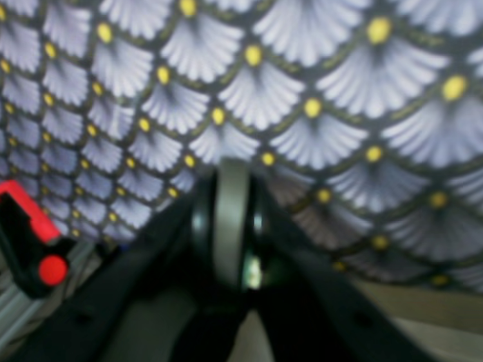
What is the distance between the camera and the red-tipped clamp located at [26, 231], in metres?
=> 0.271
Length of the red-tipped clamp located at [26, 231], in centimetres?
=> 8.9
